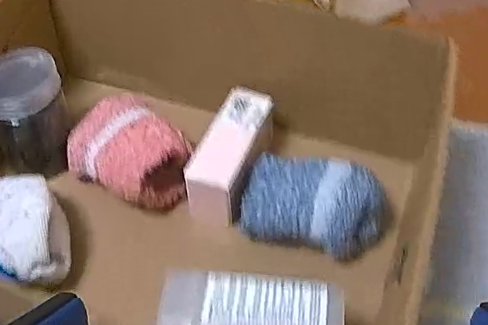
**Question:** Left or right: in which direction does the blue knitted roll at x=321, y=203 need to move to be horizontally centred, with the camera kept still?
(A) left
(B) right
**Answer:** A

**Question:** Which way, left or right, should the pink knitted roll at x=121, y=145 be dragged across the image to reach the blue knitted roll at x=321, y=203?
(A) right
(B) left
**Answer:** A

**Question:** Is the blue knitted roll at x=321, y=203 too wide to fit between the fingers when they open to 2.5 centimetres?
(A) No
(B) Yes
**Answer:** B

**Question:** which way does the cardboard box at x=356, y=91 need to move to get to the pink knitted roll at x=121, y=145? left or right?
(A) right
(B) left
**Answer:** B

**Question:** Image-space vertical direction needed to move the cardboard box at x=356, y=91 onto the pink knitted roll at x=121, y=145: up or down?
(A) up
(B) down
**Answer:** B

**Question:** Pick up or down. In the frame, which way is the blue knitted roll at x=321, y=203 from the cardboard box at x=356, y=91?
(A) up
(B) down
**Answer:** B

